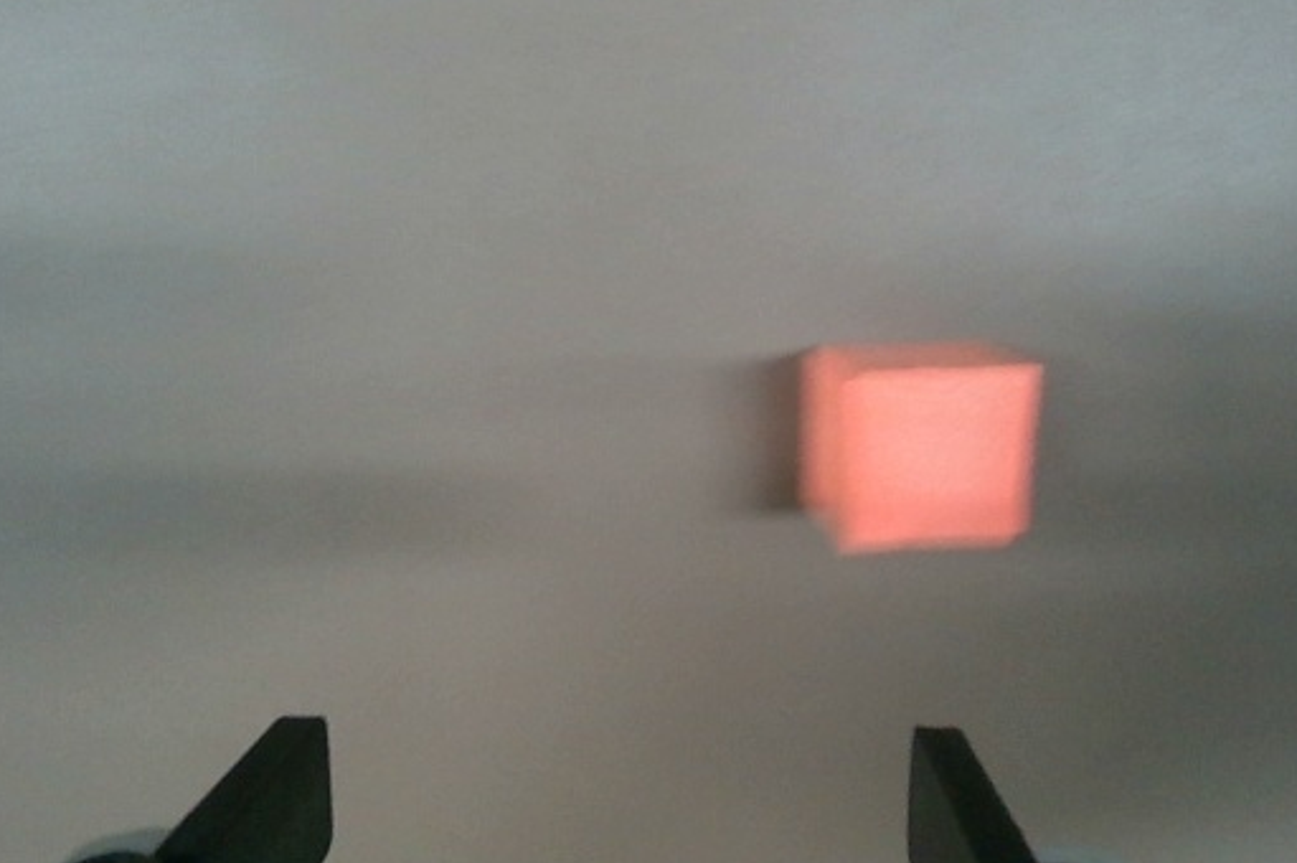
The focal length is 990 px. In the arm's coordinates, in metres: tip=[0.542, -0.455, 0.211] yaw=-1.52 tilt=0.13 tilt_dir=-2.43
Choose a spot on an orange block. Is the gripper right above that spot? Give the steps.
Orange block: pixel (922, 445)
Where the gripper would land: (609, 466)
Offset right in the image ~ 0.102 m
Offset up in the image ~ 0.018 m
Image right, in the arm's axes = (cos(yaw), sin(yaw)) = (cos(-1.52), sin(-1.52)) = (0.051, -0.999)
Image up, in the arm's axes = (-sin(yaw), cos(yaw)) = (0.999, 0.051)
Move = offset right * image right + offset up * image up = 0.102 * (0.051, -0.999) + 0.018 * (0.999, 0.051) = (0.023, -0.101) m
Target = tip + move = (0.542, -0.455) + (0.023, -0.101) = (0.565, -0.556) m
Length of the move = sqrt(0.023**2 + (-0.101)**2) = 0.104 m
Lined up (within 0.02 m)? 0.104 >= 0.02, so no
